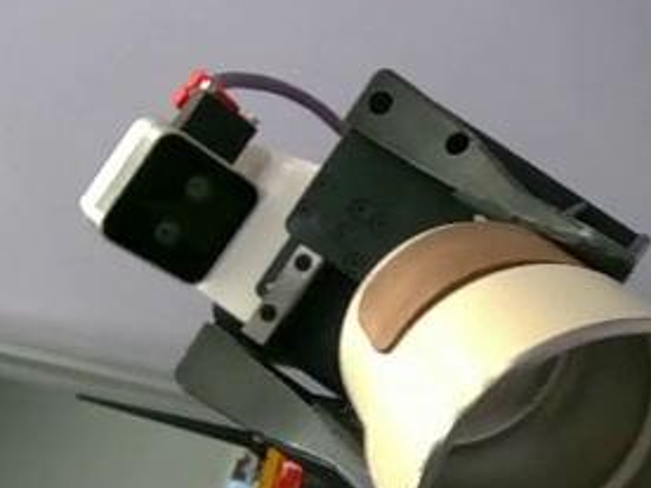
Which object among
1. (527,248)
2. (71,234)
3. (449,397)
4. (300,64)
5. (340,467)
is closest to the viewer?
(449,397)

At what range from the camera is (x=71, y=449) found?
133.92 inches

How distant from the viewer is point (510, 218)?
23.9 cm

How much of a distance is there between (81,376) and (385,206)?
0.67 m

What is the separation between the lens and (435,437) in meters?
0.15

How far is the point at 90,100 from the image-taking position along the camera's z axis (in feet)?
2.67

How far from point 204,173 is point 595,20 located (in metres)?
0.50

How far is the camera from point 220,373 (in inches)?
11.27

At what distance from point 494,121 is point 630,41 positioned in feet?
0.41

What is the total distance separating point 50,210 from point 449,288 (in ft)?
2.37

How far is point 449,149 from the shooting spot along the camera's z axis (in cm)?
27.3

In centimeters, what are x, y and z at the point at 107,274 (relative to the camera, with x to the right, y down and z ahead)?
(-19.0, 3.0, 88.2)

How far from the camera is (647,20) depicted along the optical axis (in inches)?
27.96

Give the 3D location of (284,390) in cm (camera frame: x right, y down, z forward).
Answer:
(-1.2, 4.2, 27.2)

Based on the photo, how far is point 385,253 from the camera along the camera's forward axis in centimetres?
29.5

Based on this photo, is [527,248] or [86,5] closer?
[527,248]

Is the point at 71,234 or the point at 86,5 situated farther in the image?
the point at 71,234

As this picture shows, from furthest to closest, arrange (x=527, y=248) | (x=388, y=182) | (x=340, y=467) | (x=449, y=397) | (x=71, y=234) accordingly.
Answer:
(x=71, y=234) > (x=388, y=182) > (x=340, y=467) > (x=527, y=248) > (x=449, y=397)

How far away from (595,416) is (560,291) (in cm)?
6.3

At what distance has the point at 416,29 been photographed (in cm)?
74.5

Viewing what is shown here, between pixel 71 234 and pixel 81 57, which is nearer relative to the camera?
pixel 81 57

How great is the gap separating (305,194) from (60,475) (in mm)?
3195

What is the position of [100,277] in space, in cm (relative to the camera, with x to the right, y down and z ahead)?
(-19.7, 3.2, 88.4)
